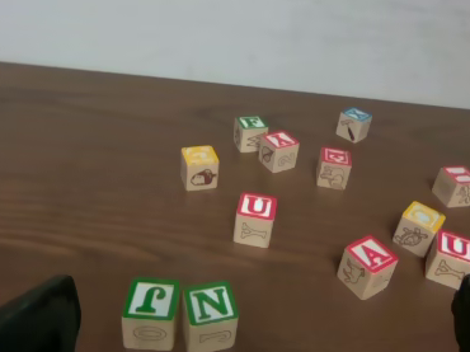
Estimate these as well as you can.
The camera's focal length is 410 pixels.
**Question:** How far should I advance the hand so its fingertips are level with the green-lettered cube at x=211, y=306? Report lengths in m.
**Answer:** about 0.112 m

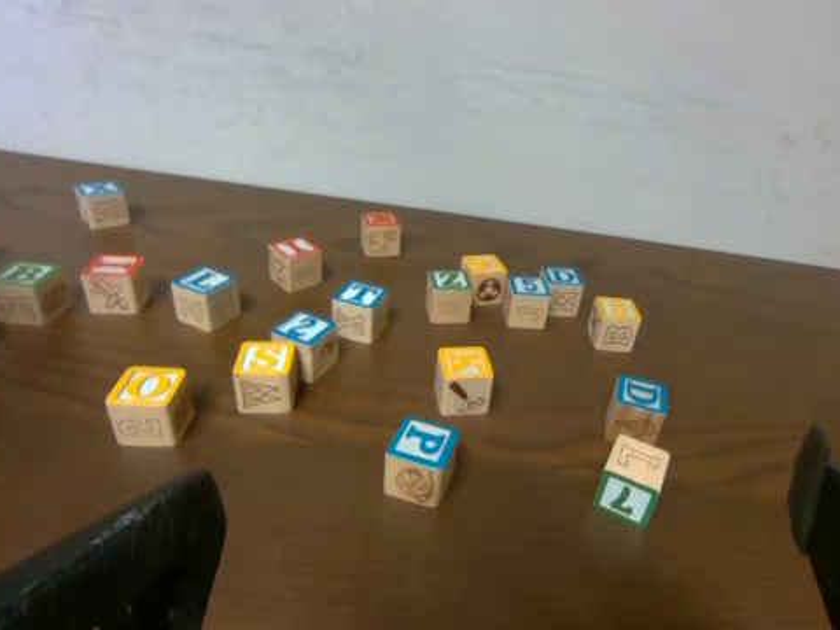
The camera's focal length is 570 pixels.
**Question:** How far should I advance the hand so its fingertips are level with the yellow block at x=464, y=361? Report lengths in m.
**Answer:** about 0.229 m

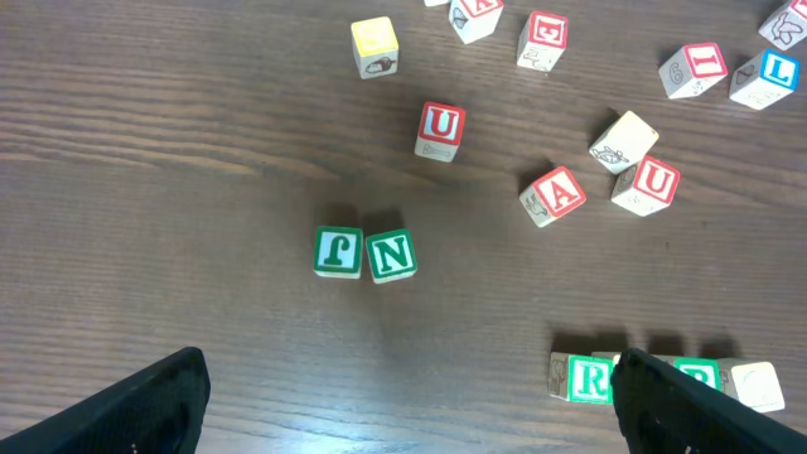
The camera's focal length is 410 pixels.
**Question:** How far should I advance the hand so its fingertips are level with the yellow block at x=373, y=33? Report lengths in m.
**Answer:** about 0.265 m

